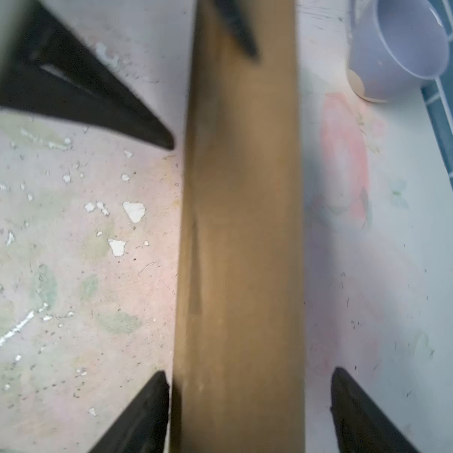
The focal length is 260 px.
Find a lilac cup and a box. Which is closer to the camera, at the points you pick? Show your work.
Lilac cup: at (399, 42), depth ~ 34.5 cm
Box: at (238, 235), depth ~ 9.9 cm
Depths: 9.9 < 34.5
Answer: box
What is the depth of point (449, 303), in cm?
36.5
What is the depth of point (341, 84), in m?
0.362
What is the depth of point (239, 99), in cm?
10.8
